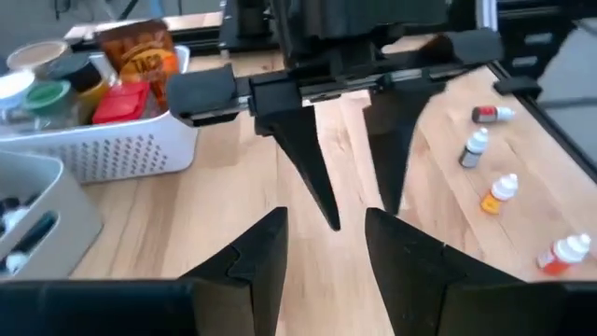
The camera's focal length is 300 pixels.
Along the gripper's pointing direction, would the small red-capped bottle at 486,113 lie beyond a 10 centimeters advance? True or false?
True.

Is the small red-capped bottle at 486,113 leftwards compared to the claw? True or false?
False.

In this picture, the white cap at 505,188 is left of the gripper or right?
Right.

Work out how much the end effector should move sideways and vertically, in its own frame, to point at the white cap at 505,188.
17.8 centimeters to the right; 5.4 centimeters down.

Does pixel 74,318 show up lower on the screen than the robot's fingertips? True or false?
True.

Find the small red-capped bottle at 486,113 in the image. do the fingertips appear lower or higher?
Lower.

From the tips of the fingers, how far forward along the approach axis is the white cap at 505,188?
15.8 centimeters.

